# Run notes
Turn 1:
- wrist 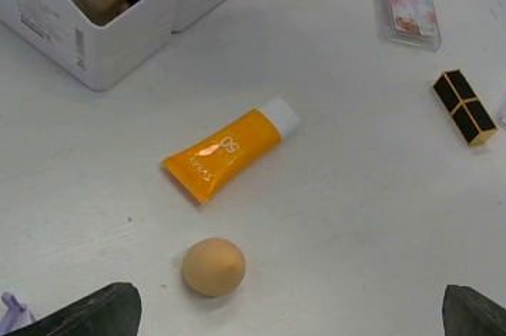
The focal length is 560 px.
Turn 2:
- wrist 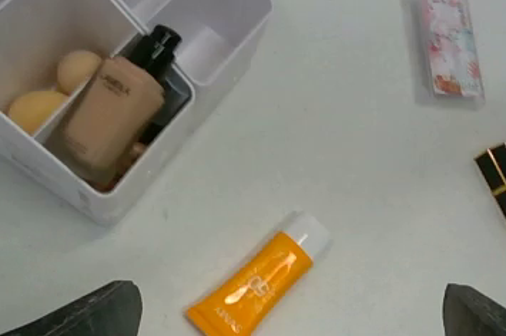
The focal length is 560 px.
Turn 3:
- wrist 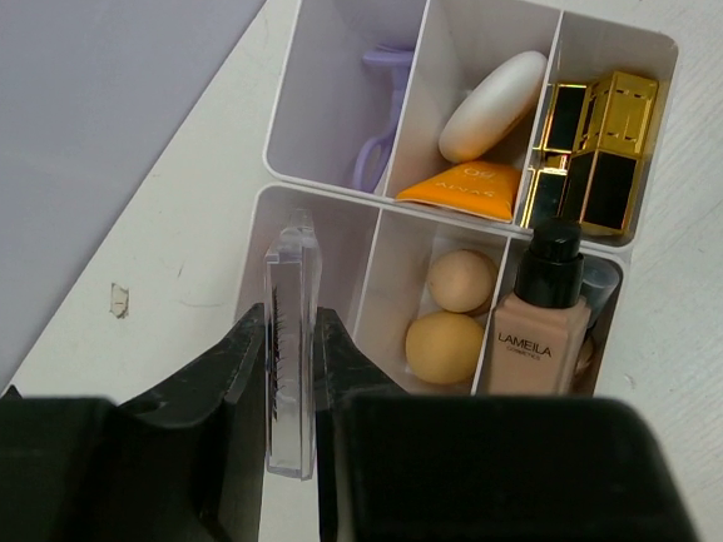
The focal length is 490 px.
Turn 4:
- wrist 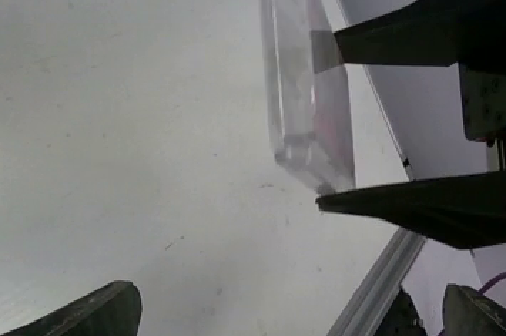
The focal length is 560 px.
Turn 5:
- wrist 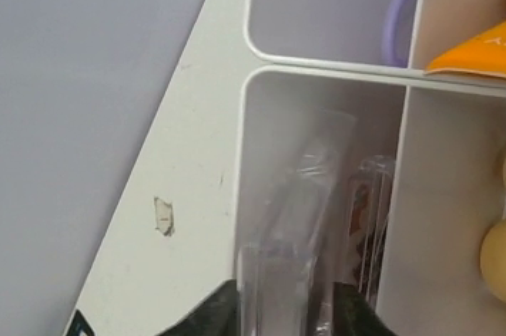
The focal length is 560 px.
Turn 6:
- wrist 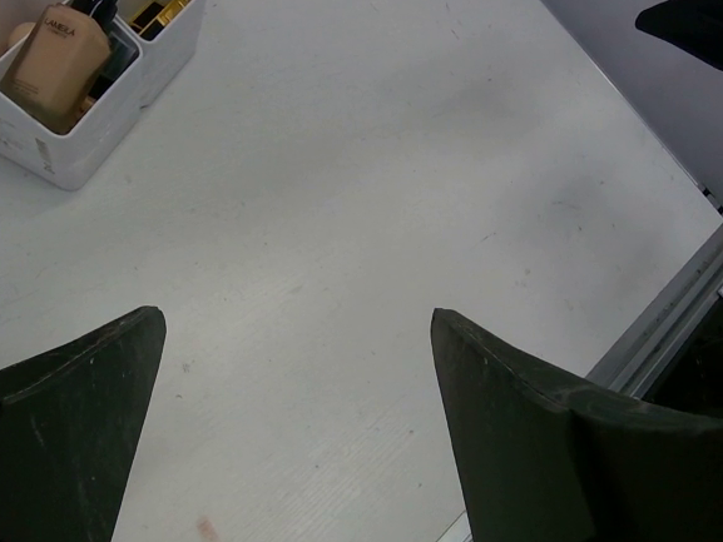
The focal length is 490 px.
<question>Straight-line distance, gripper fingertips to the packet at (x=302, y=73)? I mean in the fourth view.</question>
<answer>7.1 centimetres</answer>
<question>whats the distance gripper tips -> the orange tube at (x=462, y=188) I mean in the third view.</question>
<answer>9.9 centimetres</answer>
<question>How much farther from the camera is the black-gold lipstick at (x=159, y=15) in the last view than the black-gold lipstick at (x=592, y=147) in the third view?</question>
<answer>14.3 centimetres</answer>
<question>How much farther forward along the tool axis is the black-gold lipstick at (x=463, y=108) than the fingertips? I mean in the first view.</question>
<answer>34.6 centimetres</answer>
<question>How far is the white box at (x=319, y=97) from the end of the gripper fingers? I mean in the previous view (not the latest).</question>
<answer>7.6 centimetres</answer>
